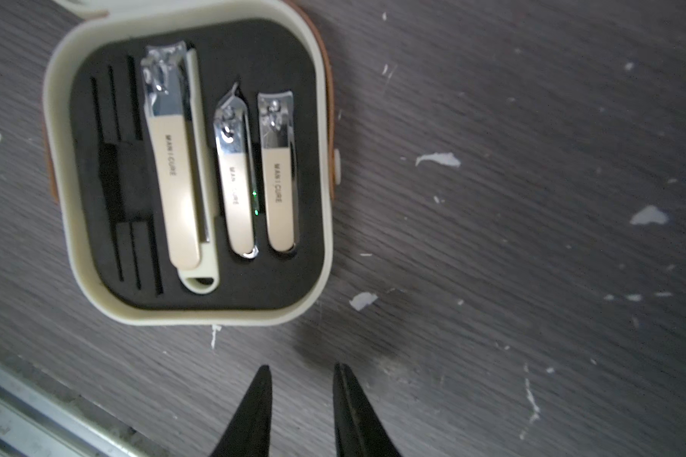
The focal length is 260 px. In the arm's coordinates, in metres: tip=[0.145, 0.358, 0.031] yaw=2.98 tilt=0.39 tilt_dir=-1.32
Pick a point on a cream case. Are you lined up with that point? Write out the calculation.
Cream case: at (254, 42)
Where the gripper would land: (321, 347)
Gap right in the picture ≈ -0.023 m
Gap up in the picture ≈ 0.113 m
Picture right, in the arm's axes = (cos(yaw), sin(yaw)) = (cos(2.98), sin(2.98)) = (-0.987, 0.161)
Picture up, in the arm's axes = (-sin(yaw), cos(yaw)) = (-0.161, -0.987)
Move = gap right · picture right + gap up · picture up = -0.023 · (-0.987, 0.161) + 0.113 · (-0.161, -0.987) = (0.005, -0.115) m
Target = tip + move = (0.145, 0.358) + (0.005, -0.115) = (0.150, 0.243) m
Distance to move = √(0.005² + (-0.115)²) = 0.115 m
Lined up (within 0.02 m)? 0.115 ≥ 0.02, so no
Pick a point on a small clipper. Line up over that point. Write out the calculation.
Small clipper: at (274, 103)
Where the gripper would land: (321, 347)
Gap right in the picture ≈ -0.016 m
Gap up in the picture ≈ 0.093 m
Picture right, in the arm's axes = (cos(yaw), sin(yaw)) = (cos(2.98), sin(2.98)) = (-0.987, 0.161)
Picture up, in the arm's axes = (-sin(yaw), cos(yaw)) = (-0.161, -0.987)
Move = gap right · picture right + gap up · picture up = -0.016 · (-0.987, 0.161) + 0.093 · (-0.161, -0.987) = (0.001, -0.094) m
Target = tip + move = (0.145, 0.358) + (0.001, -0.094) = (0.146, 0.264) m
Distance to move = √(0.001² + (-0.094)²) = 0.094 m
Lined up to begin with (within 0.02 m)? 0.094 ≥ 0.02, so no
